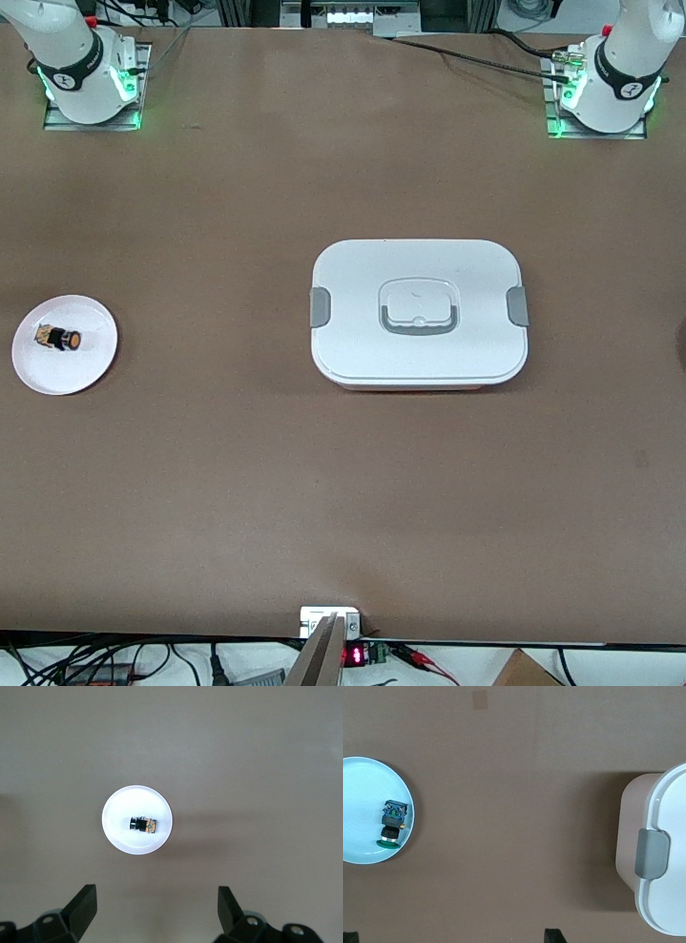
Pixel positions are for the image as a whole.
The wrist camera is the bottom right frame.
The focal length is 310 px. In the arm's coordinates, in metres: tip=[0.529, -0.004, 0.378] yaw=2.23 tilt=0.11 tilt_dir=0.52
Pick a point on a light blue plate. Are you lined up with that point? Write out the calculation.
Light blue plate: pixel (343, 806)
Spot straight below the gripper: (470, 809)
Offset right in the picture ≈ -0.223 m
Offset up in the picture ≈ 0.010 m
Picture right, in the arm's axes = (cos(yaw), sin(yaw)) = (cos(2.23), sin(2.23)) = (-0.612, 0.790)
Picture up, in the arm's axes = (-sin(yaw), cos(yaw)) = (-0.790, -0.612)
Move = offset right · picture right + offset up · picture up = -0.223 · (-0.612, 0.790) + 0.010 · (-0.790, -0.612) = (0.129, -0.182) m
Goal = tip + move = (0.529, -0.004) + (0.129, -0.182) = (0.658, -0.186) m
Length of the move = √(0.129² + (-0.182)²) = 0.223 m
Lined up (within 0.02 m)? 0.223 ≥ 0.02, so no
